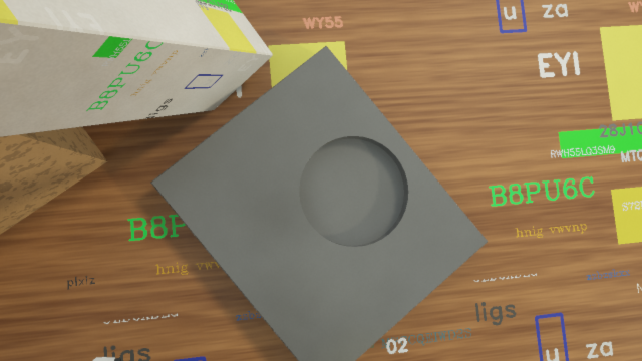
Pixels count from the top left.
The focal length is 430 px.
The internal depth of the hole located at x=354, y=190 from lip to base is 7mm.
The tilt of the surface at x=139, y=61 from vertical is 0°.
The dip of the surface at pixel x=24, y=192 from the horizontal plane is 90°.
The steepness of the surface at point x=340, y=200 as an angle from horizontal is 0°.
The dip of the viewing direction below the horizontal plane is 83°.
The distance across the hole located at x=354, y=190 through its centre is 46mm.
